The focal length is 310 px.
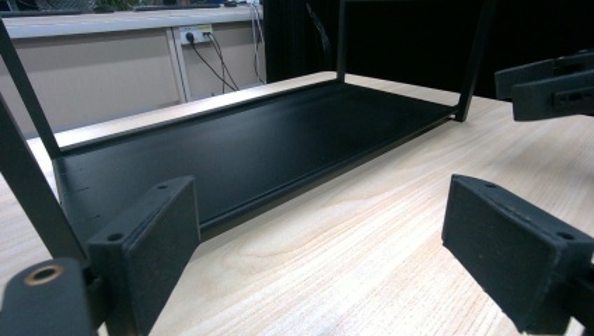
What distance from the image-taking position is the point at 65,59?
110.5cm

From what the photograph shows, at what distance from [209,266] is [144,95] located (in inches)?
52.36

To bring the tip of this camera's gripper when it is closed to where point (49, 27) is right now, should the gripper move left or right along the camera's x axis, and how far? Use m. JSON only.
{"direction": "left", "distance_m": 0.854}

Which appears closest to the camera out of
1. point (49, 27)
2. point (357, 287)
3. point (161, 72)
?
point (357, 287)

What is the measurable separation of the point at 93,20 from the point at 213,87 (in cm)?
52.6

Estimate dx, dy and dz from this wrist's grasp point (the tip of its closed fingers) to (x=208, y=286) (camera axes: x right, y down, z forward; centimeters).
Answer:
(-6.2, 6.2, 6.5)

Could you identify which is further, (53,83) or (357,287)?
(53,83)

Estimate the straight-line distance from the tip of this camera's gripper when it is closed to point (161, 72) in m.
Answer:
1.407

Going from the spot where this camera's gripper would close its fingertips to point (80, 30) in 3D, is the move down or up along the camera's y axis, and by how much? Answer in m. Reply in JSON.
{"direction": "up", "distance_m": 0.502}

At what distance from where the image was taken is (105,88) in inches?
47.92

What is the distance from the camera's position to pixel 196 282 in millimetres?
181

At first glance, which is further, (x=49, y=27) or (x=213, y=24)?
(x=213, y=24)

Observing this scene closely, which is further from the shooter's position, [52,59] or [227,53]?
[227,53]

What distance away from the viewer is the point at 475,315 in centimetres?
15.9

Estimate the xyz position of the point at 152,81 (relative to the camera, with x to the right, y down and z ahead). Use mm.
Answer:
(-628, -376, 1309)

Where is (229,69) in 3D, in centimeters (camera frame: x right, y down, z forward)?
(-33.6, -49.0, 149.5)

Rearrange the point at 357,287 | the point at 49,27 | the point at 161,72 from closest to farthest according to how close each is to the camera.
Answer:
the point at 357,287
the point at 49,27
the point at 161,72

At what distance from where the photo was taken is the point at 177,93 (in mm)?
1389

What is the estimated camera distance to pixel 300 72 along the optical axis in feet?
4.578

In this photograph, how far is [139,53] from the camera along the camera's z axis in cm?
123.4

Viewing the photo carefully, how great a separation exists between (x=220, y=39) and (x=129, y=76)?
433 millimetres

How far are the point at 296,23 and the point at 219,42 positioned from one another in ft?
1.266

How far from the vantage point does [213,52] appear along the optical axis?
1.416 m

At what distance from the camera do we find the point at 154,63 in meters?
1.283

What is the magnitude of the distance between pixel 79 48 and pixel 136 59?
0.193 metres

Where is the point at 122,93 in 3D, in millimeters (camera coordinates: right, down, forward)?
(-727, -315, 1259)

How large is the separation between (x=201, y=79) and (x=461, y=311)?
1.465 m
